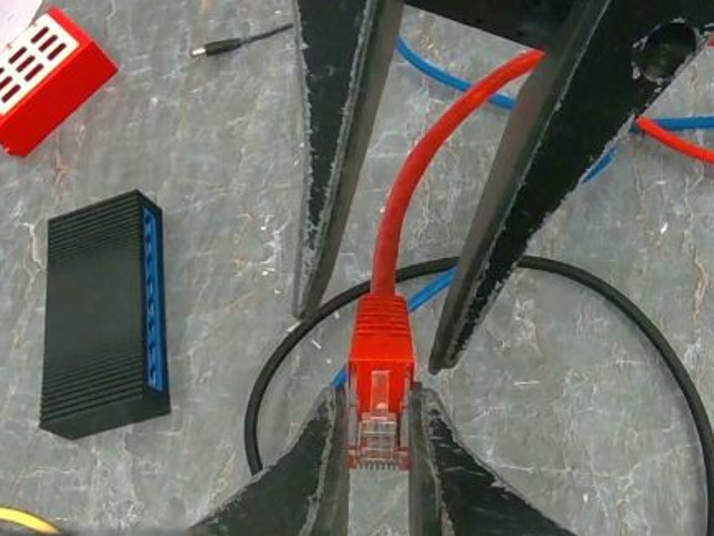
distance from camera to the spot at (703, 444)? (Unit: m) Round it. approx. 0.30 m
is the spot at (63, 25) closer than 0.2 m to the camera no
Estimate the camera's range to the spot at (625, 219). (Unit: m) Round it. approx. 0.37 m
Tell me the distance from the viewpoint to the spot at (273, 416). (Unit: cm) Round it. approx. 38 cm
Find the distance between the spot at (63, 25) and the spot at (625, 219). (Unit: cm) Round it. approx. 42 cm
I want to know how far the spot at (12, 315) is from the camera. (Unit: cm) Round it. approx. 48 cm
